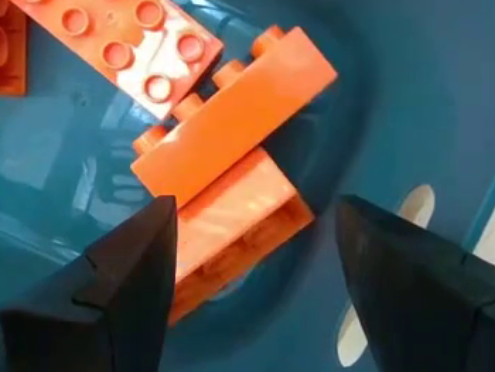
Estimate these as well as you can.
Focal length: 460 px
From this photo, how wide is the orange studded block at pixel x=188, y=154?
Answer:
0.8 inches.
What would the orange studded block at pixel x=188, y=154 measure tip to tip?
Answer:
2.5 inches.
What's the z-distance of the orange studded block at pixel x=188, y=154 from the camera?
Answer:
5.4 inches.
